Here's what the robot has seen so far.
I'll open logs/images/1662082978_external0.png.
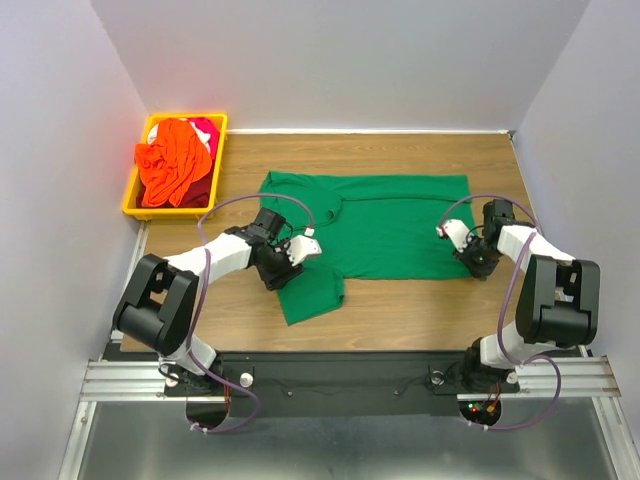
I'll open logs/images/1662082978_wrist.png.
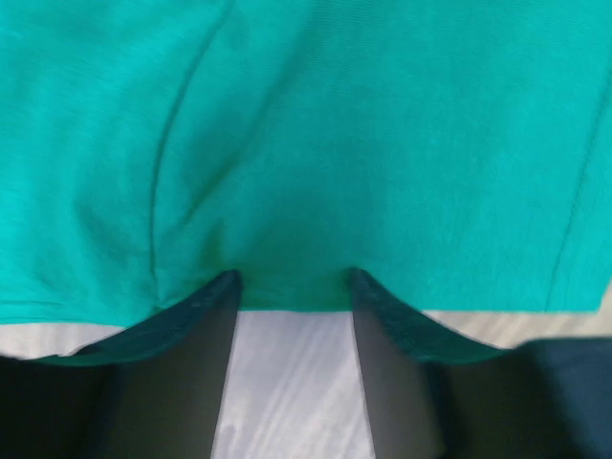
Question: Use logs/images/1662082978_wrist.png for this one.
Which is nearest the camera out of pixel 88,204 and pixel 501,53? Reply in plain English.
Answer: Pixel 501,53 is nearer.

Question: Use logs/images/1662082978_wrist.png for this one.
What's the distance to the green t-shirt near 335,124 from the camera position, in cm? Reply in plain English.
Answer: I'd say 12.4cm.

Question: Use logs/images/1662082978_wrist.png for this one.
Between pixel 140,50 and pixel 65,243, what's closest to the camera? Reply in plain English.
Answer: Pixel 140,50 is nearer the lens.

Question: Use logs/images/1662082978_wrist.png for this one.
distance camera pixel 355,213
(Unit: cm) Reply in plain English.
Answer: Estimated at 13.8cm.

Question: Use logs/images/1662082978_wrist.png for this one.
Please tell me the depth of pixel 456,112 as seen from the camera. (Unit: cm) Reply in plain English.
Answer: Pixel 456,112 sits about 12.2cm away.

